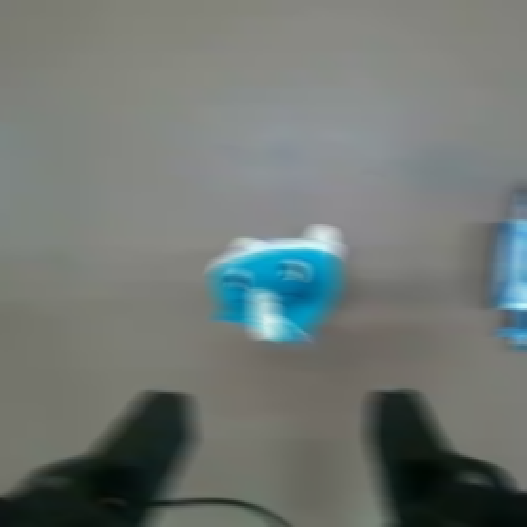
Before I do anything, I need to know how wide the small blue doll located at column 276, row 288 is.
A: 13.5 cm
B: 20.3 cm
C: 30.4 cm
A
